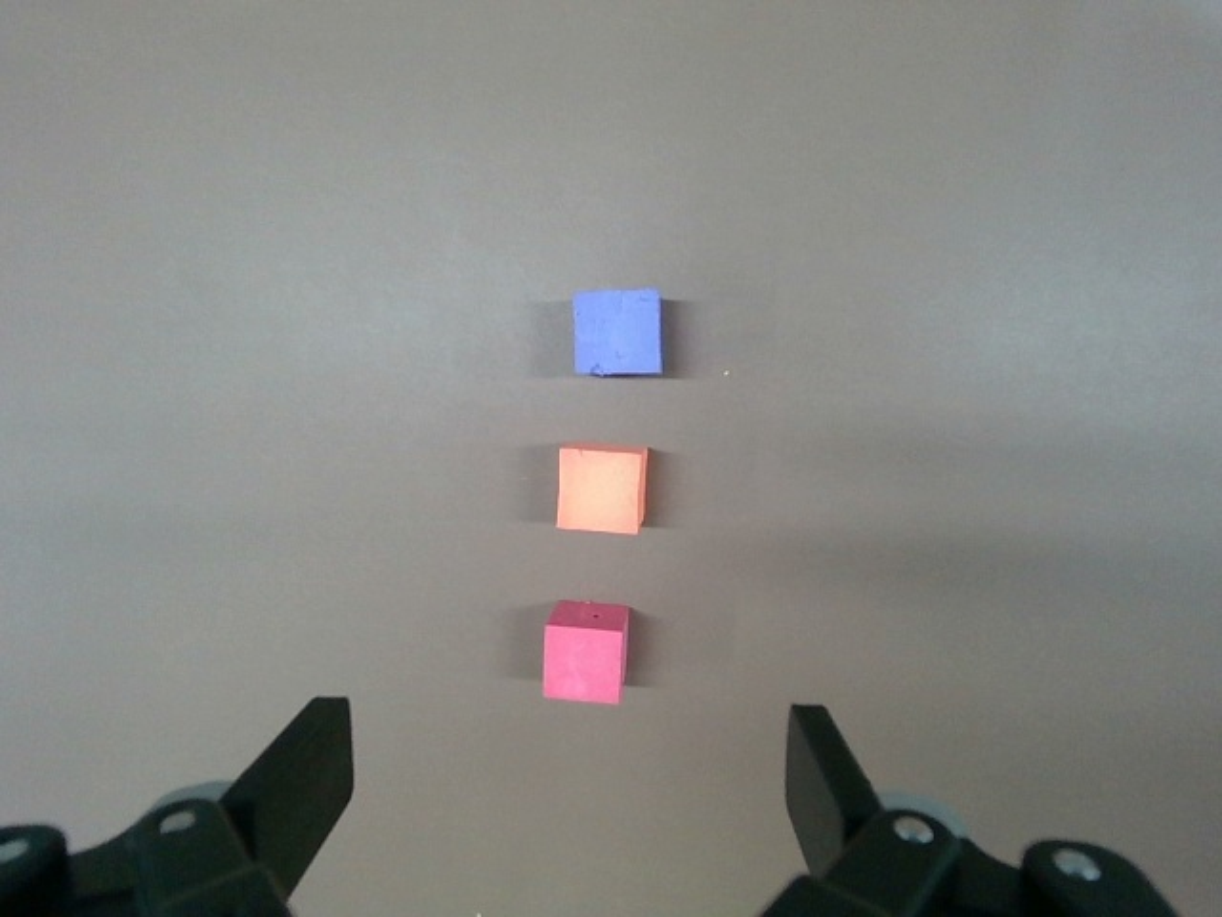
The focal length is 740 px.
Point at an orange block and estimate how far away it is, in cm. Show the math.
Position in the image: (602, 488)
Edge pixels: (557, 488), (647, 491)
Size in pixels = sqrt((647 - 557)^2 + (491 - 488)^2) = 90 px
True size ≈ 6.7 cm
Depth = focal length * true size / size in pixels = 740 * 6.7 / 90 = 55.1 cm
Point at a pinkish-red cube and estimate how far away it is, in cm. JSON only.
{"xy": [585, 654], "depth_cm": 56.5}
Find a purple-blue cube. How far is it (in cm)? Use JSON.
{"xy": [617, 333], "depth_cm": 53.0}
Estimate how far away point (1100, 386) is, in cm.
55.9
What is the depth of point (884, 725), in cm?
61.0
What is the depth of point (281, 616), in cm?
64.4
